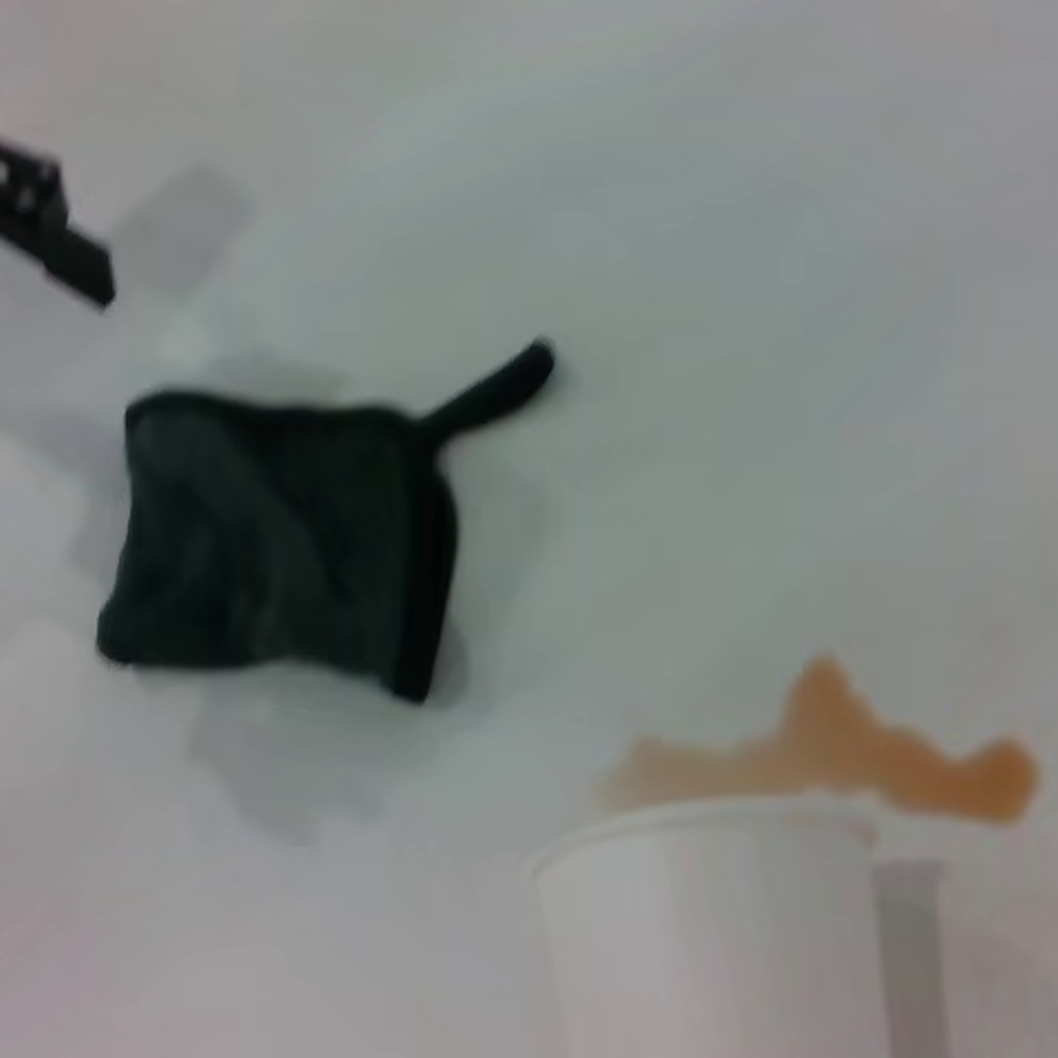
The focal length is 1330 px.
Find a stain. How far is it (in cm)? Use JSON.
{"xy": [832, 743], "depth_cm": 32.2}
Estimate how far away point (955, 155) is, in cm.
41.6
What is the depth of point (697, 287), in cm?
41.5
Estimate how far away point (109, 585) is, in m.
0.413
